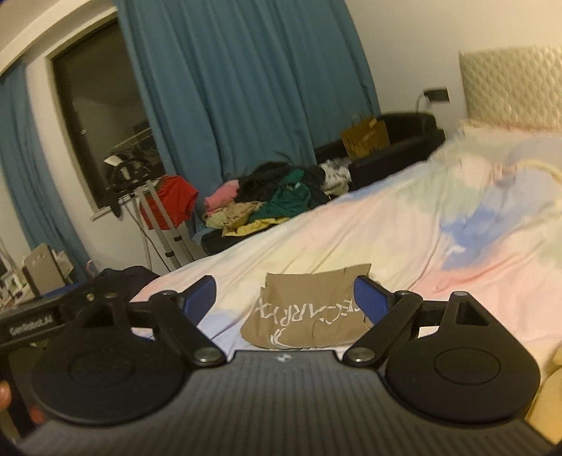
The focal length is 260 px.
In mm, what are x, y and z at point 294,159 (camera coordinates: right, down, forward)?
(59, -418, 1800)

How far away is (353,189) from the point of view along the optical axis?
4.110ft

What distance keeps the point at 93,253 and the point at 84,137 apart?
93.6 centimetres

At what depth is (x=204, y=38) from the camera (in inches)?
53.56

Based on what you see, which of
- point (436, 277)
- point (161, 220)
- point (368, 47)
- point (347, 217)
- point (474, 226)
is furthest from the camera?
point (368, 47)

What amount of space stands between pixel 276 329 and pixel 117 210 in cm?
176.7

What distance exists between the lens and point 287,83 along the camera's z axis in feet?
5.276

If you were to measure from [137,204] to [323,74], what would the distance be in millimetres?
1479

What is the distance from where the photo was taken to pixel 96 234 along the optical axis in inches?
66.05

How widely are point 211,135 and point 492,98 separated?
159.1 cm

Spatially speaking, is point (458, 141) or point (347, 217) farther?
point (458, 141)

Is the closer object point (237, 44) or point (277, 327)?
point (277, 327)

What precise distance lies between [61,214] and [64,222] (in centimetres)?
7.3

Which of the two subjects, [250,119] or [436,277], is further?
[250,119]

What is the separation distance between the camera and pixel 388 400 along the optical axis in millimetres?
42

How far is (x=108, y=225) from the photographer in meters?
1.690

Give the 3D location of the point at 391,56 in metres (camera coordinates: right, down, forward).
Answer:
(0.706, -1.091, 1.406)

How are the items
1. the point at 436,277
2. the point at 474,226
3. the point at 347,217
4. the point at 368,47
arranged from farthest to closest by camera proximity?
1. the point at 368,47
2. the point at 347,217
3. the point at 474,226
4. the point at 436,277

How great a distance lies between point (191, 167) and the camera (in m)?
1.568

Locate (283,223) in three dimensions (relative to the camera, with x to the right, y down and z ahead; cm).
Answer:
(-0.7, 1.5, 84.0)

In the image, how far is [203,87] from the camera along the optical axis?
1.484m

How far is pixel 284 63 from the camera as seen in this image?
5.087 ft

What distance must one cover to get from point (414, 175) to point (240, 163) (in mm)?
1161
